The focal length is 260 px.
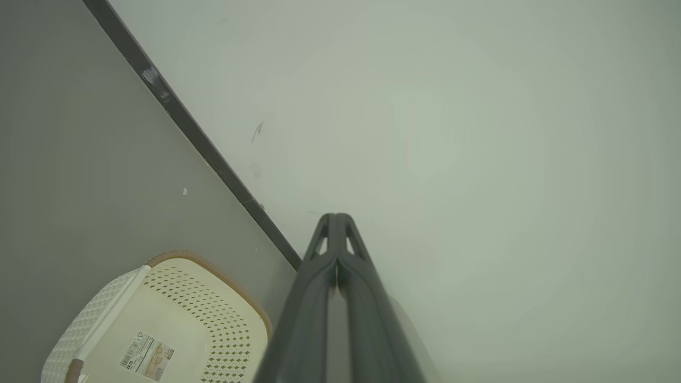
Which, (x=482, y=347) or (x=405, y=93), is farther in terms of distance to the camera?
(x=482, y=347)

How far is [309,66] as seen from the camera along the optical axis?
472 millimetres

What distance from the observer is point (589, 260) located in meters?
0.630

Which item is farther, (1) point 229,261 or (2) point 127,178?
(1) point 229,261

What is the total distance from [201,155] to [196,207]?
12.9 centimetres

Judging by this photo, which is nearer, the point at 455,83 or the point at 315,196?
the point at 455,83

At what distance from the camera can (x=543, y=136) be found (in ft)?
1.563

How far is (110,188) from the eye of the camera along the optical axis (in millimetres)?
415

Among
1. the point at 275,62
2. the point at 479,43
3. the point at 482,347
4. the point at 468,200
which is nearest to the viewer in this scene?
the point at 479,43

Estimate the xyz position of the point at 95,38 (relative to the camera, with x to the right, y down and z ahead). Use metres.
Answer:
(-0.448, -0.272, 0.444)

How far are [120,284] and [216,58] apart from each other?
0.405m

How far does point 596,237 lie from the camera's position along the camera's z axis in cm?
58.4

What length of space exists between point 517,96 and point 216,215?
0.663m

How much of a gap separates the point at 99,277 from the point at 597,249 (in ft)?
3.322

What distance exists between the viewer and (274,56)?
1.538ft

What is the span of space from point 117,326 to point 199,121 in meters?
0.406

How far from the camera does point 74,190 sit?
14.43 inches

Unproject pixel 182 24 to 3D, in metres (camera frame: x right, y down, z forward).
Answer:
(-0.286, -0.294, 0.454)

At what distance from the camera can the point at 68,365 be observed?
248 millimetres

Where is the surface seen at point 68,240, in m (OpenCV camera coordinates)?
(-0.384, 0.077, 0.345)

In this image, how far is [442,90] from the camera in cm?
46.3

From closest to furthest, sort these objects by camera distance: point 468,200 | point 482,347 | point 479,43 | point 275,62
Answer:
point 479,43 < point 275,62 < point 468,200 < point 482,347

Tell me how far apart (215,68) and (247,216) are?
374mm
